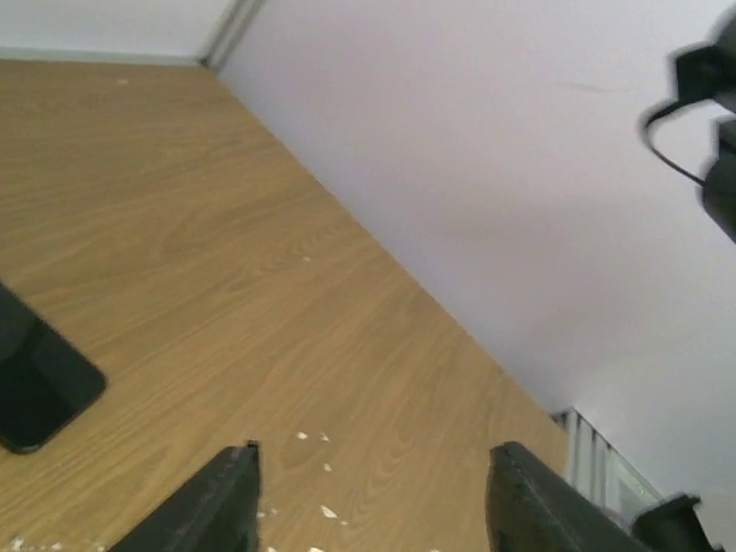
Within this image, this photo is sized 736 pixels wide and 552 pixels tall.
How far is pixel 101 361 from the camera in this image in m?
0.366

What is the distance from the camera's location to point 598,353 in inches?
29.35

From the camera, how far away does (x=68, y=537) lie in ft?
0.942

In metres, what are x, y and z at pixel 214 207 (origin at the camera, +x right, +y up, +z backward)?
(-0.154, 0.069, -0.558)

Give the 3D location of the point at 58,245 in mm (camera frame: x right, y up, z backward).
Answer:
(-227, 22, -405)

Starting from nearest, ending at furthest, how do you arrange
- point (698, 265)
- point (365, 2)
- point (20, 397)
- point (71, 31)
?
point (20, 397), point (71, 31), point (698, 265), point (365, 2)

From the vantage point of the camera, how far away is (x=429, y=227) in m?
0.773

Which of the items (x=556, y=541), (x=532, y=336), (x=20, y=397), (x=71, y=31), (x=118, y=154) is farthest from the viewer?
(x=532, y=336)

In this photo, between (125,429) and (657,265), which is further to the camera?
(657,265)

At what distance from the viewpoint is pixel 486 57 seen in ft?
2.240

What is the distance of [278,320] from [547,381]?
1.469 ft

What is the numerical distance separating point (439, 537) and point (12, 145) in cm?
47.1

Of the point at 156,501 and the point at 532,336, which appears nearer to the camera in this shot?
the point at 156,501

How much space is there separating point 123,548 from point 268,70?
2.655 ft

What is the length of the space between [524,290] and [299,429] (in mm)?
425

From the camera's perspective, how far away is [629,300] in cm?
71.0

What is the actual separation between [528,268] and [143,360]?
518 millimetres

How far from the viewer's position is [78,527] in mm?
293

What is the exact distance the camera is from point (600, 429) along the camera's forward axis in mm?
779

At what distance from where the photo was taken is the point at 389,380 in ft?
1.832

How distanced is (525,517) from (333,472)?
38.2 centimetres

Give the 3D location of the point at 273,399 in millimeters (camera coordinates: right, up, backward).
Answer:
(-75, -99, -443)

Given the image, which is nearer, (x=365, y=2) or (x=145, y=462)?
(x=145, y=462)
